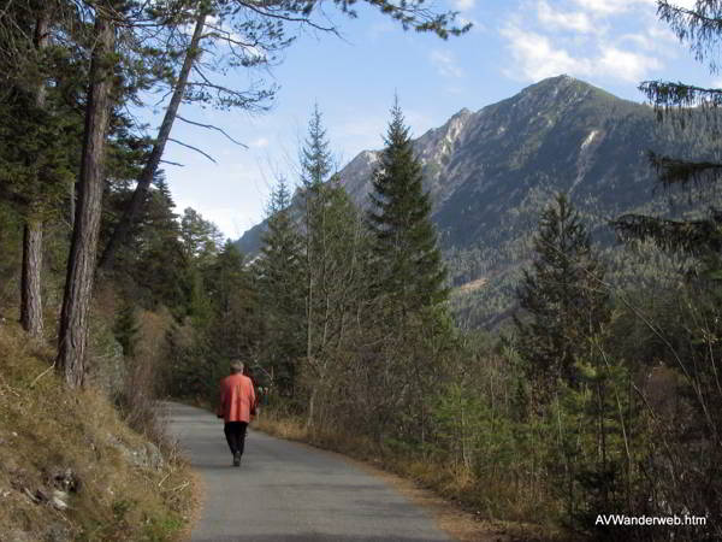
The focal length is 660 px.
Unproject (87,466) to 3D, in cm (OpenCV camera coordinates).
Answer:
(-264, 188, 640)

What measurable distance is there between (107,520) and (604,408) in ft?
15.1

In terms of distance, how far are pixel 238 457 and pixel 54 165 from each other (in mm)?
5842

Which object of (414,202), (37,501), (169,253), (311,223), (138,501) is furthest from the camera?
(169,253)

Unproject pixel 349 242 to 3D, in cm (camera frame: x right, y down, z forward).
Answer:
(-35, -87, 2034)

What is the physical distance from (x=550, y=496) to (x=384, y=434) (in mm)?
6461

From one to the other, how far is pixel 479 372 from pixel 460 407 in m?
2.19

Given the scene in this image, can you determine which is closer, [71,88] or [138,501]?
[138,501]

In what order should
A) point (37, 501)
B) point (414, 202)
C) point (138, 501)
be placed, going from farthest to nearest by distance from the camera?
1. point (414, 202)
2. point (138, 501)
3. point (37, 501)

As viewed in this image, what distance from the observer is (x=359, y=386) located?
1533 centimetres

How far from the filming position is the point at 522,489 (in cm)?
836

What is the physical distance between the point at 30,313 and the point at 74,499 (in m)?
6.27

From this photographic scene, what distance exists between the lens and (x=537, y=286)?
34165 millimetres

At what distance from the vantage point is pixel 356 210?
2172 centimetres

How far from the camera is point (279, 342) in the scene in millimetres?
27231

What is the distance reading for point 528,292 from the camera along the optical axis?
34.0 meters

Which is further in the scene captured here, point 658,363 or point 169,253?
point 169,253

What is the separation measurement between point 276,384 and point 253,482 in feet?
56.6

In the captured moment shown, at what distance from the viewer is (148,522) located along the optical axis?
6.46 m

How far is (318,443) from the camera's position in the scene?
52.4ft

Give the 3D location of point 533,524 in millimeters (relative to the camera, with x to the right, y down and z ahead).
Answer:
(1878, 2756, 7228)

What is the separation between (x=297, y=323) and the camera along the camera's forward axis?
23.6 meters

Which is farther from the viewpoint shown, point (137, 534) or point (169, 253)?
point (169, 253)
